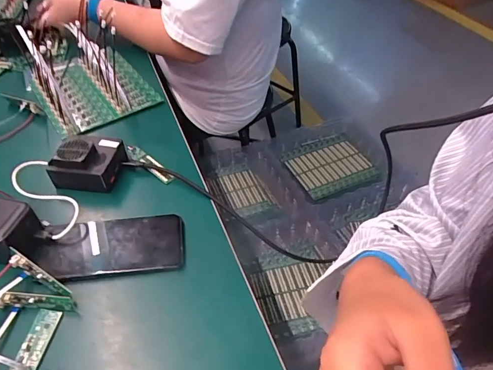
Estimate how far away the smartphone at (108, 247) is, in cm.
41.1
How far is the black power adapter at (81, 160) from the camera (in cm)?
48.2
